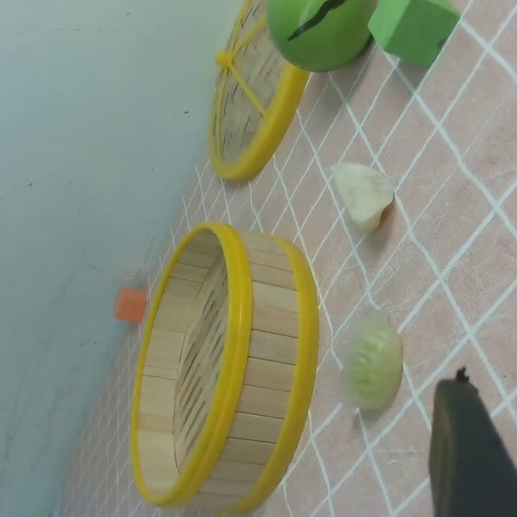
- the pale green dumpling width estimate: 3.4 cm
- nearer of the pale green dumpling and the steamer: The pale green dumpling
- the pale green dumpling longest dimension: 6.2 cm
